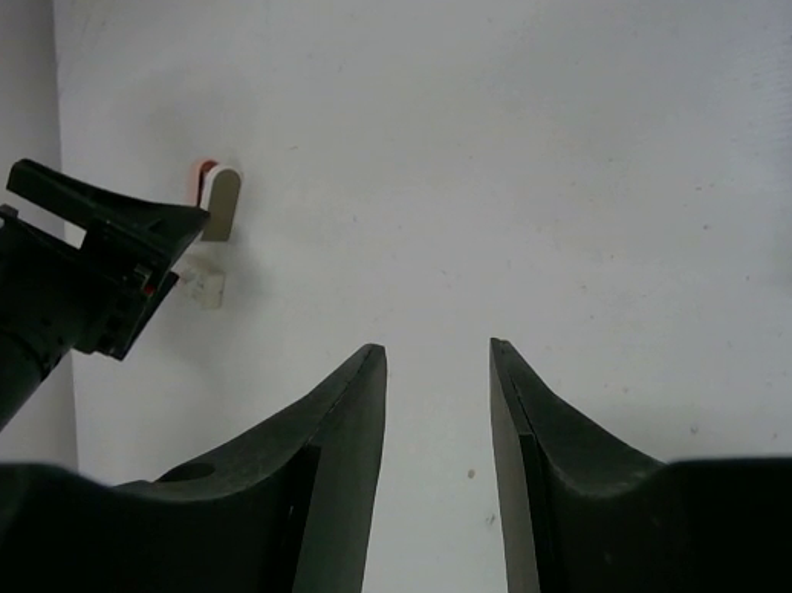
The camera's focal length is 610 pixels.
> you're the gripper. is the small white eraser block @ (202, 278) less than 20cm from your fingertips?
No.
